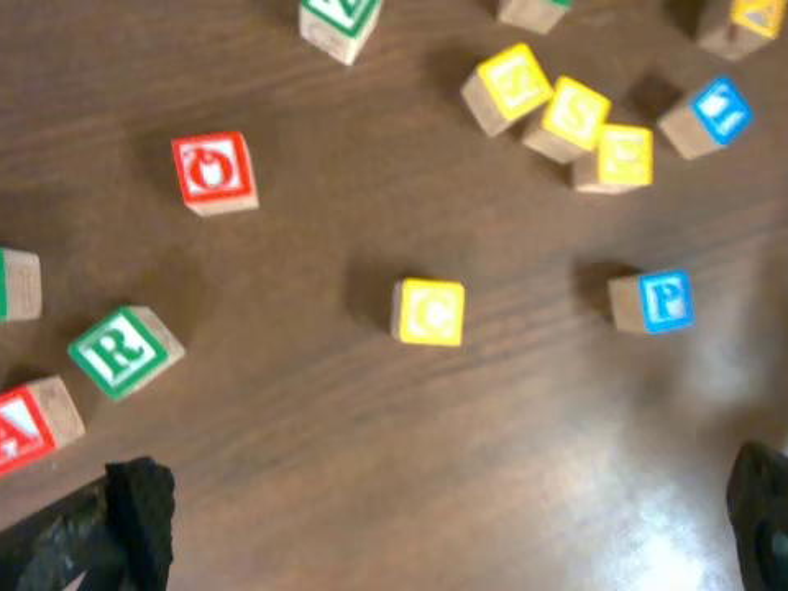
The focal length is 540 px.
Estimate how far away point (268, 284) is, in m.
0.273
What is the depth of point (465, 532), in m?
0.296
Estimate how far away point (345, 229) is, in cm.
28.2
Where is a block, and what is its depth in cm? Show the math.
Location: (9, 430)
Opposite edges: (4, 392), (35, 461)
Size in pixels = √((35 - 4)² + (461 - 392)²) = 76 px
Physical size ≈ 3.2 cm
Distance from the camera = focal length × physical size / size in pixels = 540 × 3.2 / 76 = 22.7 cm
